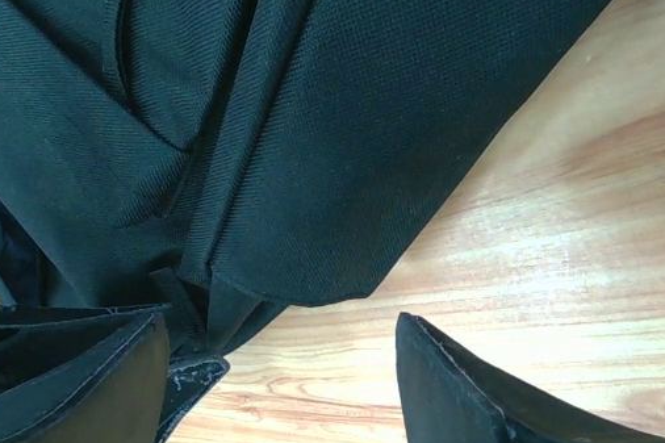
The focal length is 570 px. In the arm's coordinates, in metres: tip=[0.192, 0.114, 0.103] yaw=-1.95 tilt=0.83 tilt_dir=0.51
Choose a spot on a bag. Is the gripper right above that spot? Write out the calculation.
Bag: at (206, 115)
Where the gripper would land: (365, 266)
Offset right in the image ≈ -0.036 m
Offset up in the image ≈ 0.050 m
Image right, in the arm's axes = (cos(yaw), sin(yaw)) = (cos(-1.95), sin(-1.95)) = (-0.370, -0.929)
Image up, in the arm's axes = (-sin(yaw), cos(yaw)) = (0.929, -0.370)
Move = offset right * image right + offset up * image up = -0.036 * (-0.370, -0.929) + 0.050 * (0.929, -0.370) = (0.060, 0.015) m
Target = tip + move = (0.192, 0.114) + (0.060, 0.015) = (0.252, 0.129) m
Length of the move = sqrt(0.060^2 + 0.015^2) = 0.062 m
Lined up (within 0.02 m)? 0.062 >= 0.02, so no
